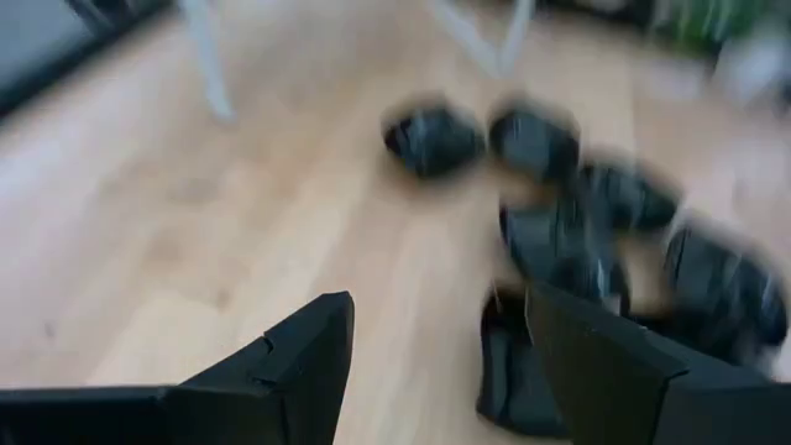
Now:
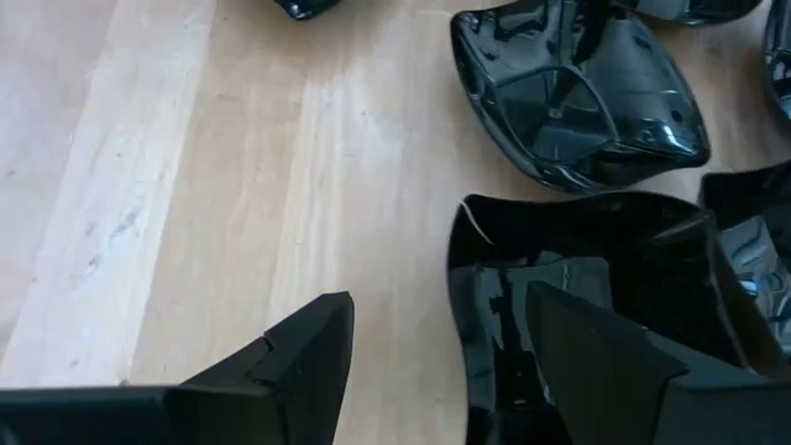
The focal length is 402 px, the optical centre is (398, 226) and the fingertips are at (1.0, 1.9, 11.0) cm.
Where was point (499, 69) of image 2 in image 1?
[522, 235]
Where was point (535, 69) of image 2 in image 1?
[541, 239]
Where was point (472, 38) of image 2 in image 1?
[511, 217]
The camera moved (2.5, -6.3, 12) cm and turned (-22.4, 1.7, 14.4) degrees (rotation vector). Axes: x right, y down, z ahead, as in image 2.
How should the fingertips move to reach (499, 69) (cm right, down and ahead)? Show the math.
In image 1: (522, 235)
Lens distortion: small, but the parallax is too slight for a reliable depth
Depth by eye ≈ 16.0 cm
Right of the camera = (x - centre x) × depth / focal length = (499 - 398) × 16.0 / 402 = 4.0 cm
Down from the camera = (y - centre y) × depth / focal length = (69 - 226) × 16.0 / 402 = -6.2 cm
Offset = (right, down, depth) - fingertips = (4.0, -6.2, 16.0) - (1.0, 1.9, 11.0) = (3.0, -8.1, 5.0) cm
Between the fingers? no
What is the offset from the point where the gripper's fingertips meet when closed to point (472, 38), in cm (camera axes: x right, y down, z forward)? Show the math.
In image 1: (511, 217)
Lens distortion: small, but the parallax is too slight for a reliable depth
Depth by eye ≈ 16.1 cm
Right of the camera = (x - centre x) × depth / focal length = (472 - 398) × 16.1 / 402 = 3.0 cm
Down from the camera = (y - centre y) × depth / focal length = (38 - 226) × 16.1 / 402 = -7.5 cm
Offset = (right, down, depth) - fingertips = (3.0, -7.5, 16.1) - (1.0, 1.9, 11.0) = (2.0, -9.4, 5.1) cm
Between the fingers? no
